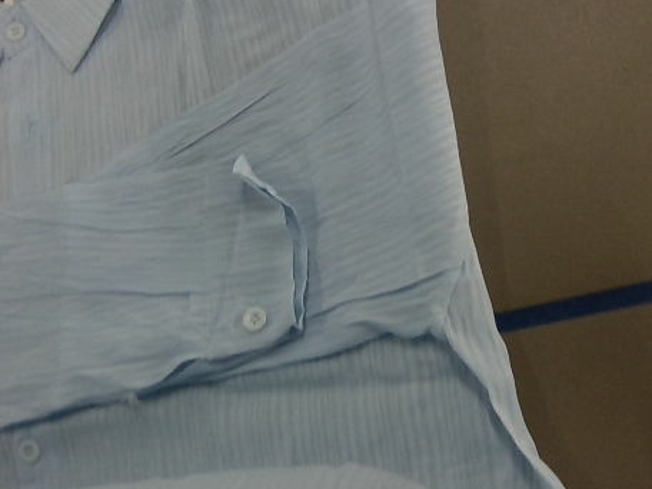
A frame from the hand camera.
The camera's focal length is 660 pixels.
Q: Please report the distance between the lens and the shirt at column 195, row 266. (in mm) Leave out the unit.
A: 369
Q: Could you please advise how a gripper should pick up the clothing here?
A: Please pinch the fabric gently and lift slowly, avoiding pulling on the buttons.
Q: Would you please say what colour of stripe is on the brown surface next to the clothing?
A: A dark blue stripe
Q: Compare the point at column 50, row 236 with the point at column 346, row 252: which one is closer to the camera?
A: point at column 346, row 252
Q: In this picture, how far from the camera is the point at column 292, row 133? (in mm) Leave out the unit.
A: 365
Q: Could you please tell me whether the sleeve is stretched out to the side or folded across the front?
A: Folded across the front
